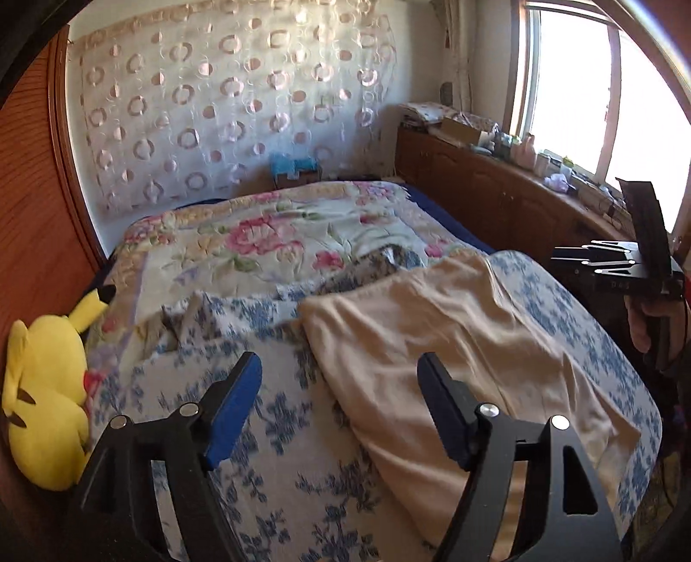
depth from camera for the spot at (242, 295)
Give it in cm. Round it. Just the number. 66
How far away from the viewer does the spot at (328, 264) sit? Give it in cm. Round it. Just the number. 77
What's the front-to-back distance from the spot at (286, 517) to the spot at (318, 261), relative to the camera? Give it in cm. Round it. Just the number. 65
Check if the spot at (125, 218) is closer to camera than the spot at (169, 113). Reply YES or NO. NO
